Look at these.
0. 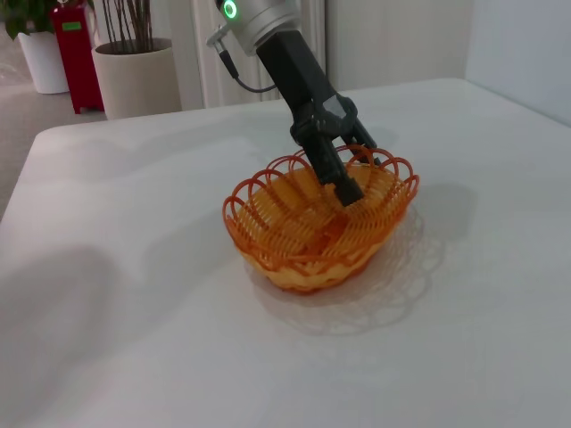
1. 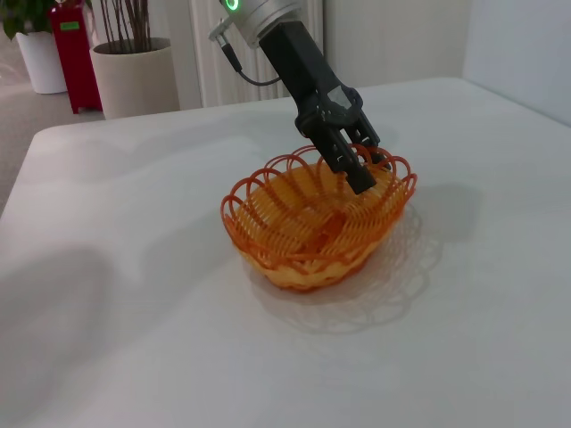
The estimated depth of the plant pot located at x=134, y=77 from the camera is 79 inches.
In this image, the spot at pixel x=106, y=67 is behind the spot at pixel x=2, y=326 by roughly 66 inches.
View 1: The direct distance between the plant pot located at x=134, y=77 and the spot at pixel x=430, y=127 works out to 64 inches.
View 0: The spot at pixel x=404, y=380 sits 11 inches from the camera.
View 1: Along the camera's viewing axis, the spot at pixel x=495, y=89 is 28 inches out.
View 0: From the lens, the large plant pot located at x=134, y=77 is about 80 inches away.
